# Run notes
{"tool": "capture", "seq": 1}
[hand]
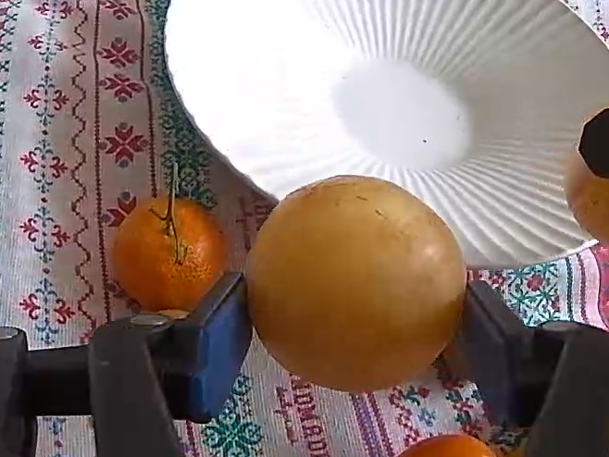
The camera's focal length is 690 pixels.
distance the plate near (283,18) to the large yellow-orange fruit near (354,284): 8in
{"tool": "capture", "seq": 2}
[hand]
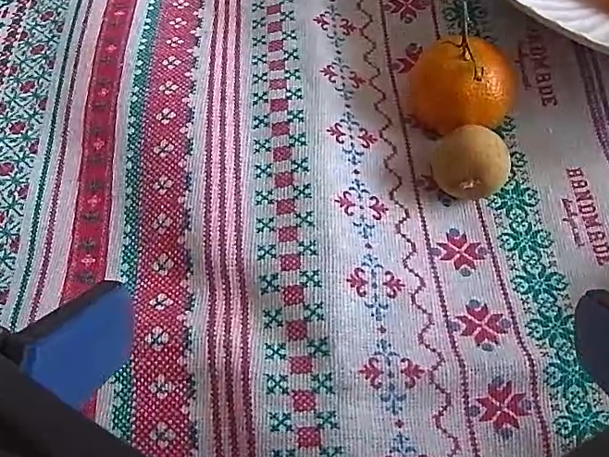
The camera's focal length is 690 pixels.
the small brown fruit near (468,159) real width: 1in
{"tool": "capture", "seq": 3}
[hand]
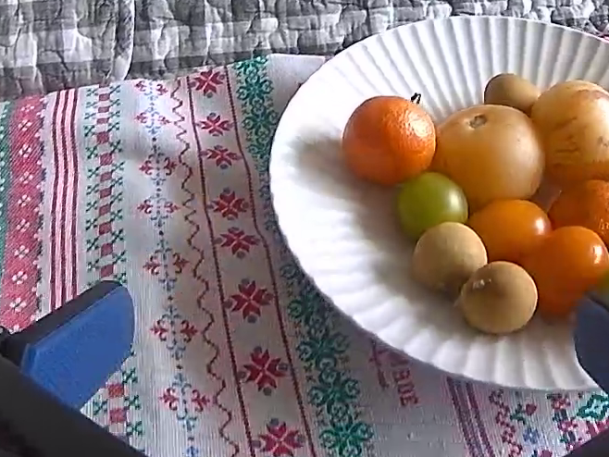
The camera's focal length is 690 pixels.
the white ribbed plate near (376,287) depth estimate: 10in
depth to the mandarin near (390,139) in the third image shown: 11in
